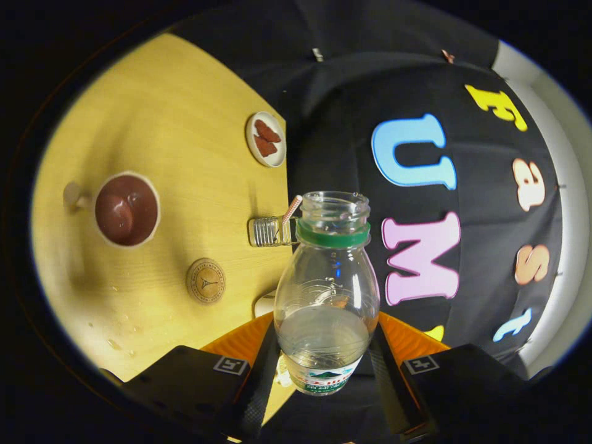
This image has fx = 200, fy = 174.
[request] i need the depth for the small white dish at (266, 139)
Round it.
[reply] 61 cm
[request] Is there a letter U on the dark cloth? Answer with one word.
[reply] Yes
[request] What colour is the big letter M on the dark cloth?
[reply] Pink
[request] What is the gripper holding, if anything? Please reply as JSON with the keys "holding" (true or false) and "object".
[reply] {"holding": true, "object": "clear bottle"}
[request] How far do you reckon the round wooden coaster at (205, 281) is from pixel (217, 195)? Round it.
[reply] 22 cm
